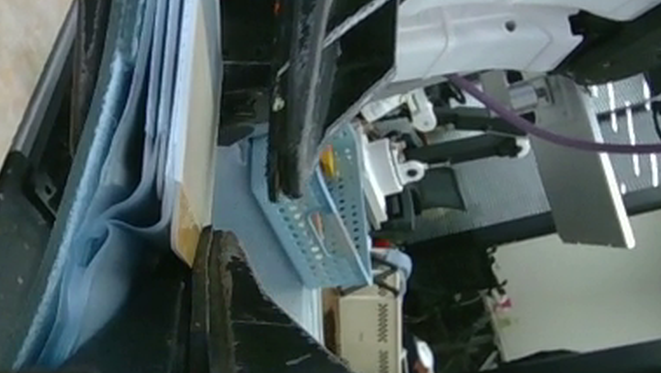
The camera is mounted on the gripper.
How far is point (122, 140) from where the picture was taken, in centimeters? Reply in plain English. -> The camera sees point (122, 140) at a depth of 9.8 cm.
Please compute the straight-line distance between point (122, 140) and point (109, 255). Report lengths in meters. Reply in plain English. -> Measured point to point, point (122, 140) and point (109, 255) are 0.016 m apart.
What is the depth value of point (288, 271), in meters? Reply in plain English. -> Relative to the camera, point (288, 271) sits at a depth of 0.927 m.
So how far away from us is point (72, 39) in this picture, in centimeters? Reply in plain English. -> Point (72, 39) lies at roughly 53.0 cm from the camera.
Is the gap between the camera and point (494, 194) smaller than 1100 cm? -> Yes
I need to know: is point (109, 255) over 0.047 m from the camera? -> Yes
